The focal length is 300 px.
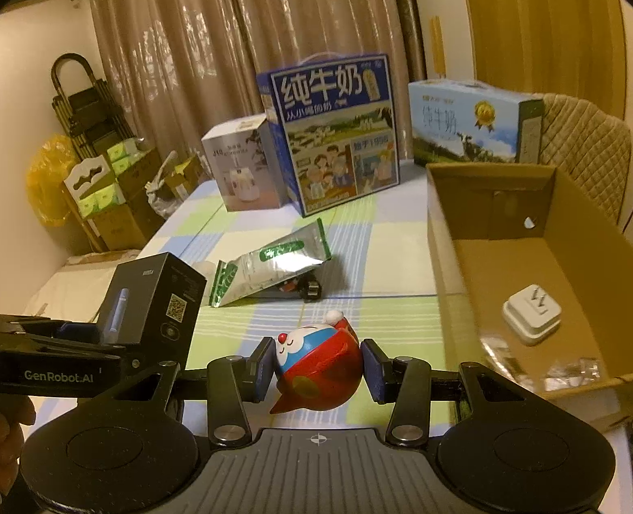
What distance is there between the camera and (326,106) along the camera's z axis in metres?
0.47

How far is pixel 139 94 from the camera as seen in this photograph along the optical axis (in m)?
1.49

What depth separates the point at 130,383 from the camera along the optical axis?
70 mm

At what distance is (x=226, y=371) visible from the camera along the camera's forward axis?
85 mm

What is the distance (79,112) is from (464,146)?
2001mm

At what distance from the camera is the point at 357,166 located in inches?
21.80

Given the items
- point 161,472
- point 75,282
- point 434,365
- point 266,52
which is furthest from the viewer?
point 266,52

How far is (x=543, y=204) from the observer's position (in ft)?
1.19

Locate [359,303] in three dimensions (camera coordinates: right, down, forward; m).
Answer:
(0.056, 0.059, 0.384)

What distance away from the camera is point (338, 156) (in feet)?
1.73

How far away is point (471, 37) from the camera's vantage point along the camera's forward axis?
48.9cm

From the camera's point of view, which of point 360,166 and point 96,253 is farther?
point 96,253

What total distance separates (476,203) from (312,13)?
135.6 cm

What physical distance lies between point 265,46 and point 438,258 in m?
1.46

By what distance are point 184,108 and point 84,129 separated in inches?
26.03

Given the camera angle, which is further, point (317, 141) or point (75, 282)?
point (75, 282)

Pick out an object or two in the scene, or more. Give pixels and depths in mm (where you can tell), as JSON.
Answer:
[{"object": "chair", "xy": [582, 155]}, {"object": "open cardboard box", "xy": [534, 252], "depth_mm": 381}, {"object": "white plug adapter", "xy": [532, 317], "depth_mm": 268}]

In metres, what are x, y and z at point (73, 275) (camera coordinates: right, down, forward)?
(-1.230, 0.076, 1.177)
